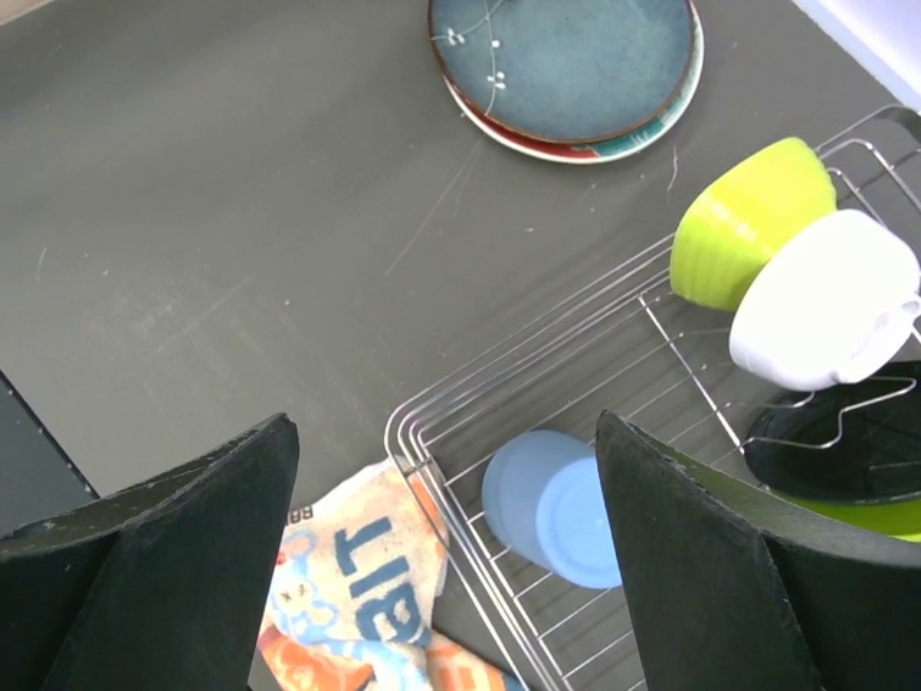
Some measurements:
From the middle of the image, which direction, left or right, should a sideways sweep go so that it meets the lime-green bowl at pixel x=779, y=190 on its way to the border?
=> right
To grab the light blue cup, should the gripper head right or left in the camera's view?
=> right
